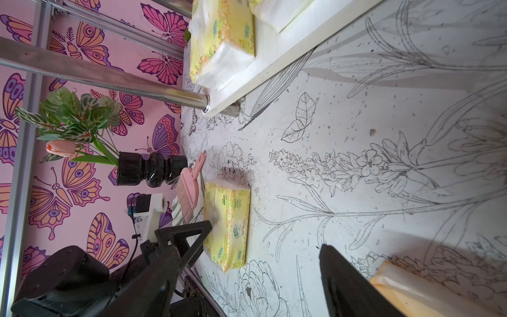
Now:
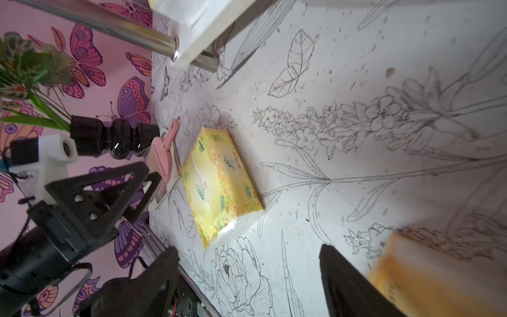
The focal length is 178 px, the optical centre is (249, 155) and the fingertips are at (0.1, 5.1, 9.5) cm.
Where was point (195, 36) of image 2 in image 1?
[223, 98]
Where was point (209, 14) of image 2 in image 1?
[235, 84]
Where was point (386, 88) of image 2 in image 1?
[371, 144]
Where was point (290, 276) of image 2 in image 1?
[305, 298]
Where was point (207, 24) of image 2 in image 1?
[233, 91]
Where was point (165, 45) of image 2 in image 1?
[198, 102]
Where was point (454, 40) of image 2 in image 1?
[414, 114]
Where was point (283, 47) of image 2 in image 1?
[292, 103]
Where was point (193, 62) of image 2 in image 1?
[220, 112]
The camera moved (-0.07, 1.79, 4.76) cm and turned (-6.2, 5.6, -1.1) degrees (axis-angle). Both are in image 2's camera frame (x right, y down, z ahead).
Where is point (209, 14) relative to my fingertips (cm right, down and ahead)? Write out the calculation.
Same point in image 1: (235, 84)
Lens distortion: small
With the camera's turn undone = (235, 84) rotated by (6.2, -5.6, 1.1) degrees = (218, 59)
Disparity in y = 59 - 14 = 45 px
Pixels from centre = 59 - 155 = -96 px
Depth = (focal length * move down - pixels from centre * move ahead) / disparity = (178 * 1.79 - (-96) * 4.76) / 45 = (318.62 - (-456.96)) / 45 = 775.58 / 45 = 17.2 cm
Right of the camera ~ -3.8 cm
Down from the camera ~ -12.7 cm
Offset = (right, down, depth) - fingertips = (-3.8, -12.7, 17.2) - (0.1, 5.1, 9.5) = (-3.9, -17.8, 7.7) cm
Between the fingers? no
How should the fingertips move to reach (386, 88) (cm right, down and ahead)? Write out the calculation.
Same point in image 1: (371, 144)
Lens distortion: small, but non-square pixels can throw off triangulation
Depth by eye ~ 12.6 cm
Right of the camera ~ 9.8 cm
Down from the camera ~ -4.4 cm
Offset = (right, down, depth) - fingertips = (9.8, -4.4, 12.6) - (0.1, 5.1, 9.5) = (9.7, -9.5, 3.1) cm
Between the fingers? no
